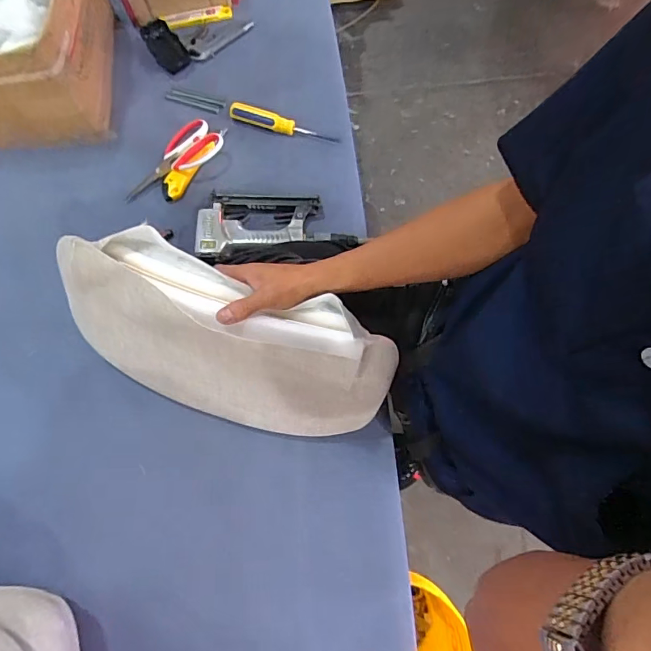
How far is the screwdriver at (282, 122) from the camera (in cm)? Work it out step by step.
Edge pixels: (229, 108), (339, 141)
Actual size parallel to the image plane ≈ 20.1 cm
Size in pixels = √((339 - 229)² + (141 - 108)²) = 115 px
Focal length ≈ 450 px
Distance = focal length · actual size / size in pixels = 450 · 20.1 / 115 = 78.7 cm
